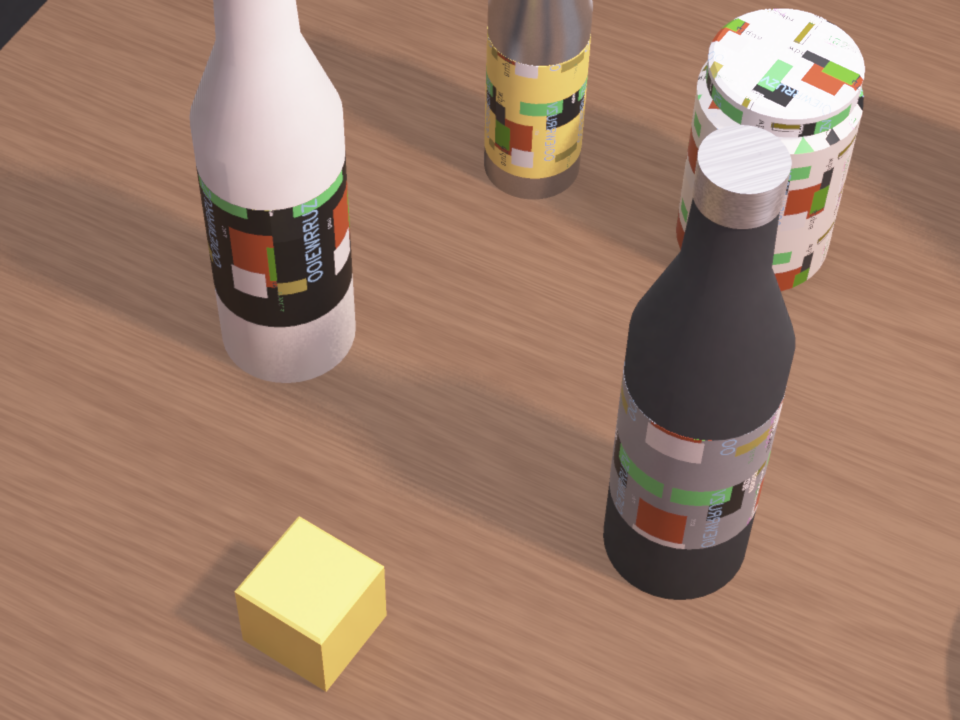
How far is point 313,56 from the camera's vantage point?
28.79 inches

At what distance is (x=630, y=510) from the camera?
0.746 m

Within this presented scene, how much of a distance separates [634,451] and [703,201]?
132 mm

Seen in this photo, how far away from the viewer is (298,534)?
0.748m

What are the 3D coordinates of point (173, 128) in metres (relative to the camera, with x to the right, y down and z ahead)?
(-0.150, -0.113, 0.934)

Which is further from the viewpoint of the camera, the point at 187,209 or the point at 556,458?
the point at 187,209

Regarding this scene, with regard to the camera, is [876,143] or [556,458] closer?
[556,458]

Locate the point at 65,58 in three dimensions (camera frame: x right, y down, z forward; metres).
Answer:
(-0.209, -0.152, 0.962)

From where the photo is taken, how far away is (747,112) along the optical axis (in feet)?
2.584

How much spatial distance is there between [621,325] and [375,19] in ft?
0.755

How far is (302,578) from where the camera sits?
2.415 feet

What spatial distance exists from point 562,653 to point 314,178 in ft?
0.699

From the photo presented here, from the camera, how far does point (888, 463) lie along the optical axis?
0.822 metres

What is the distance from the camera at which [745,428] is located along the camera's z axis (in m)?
0.687

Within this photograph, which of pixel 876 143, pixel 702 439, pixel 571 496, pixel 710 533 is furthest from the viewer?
pixel 876 143

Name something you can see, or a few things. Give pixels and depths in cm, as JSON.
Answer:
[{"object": "cube", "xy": [311, 603], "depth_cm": 73.0}]

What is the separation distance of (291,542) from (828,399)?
25.2 centimetres

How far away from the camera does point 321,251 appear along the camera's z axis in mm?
782
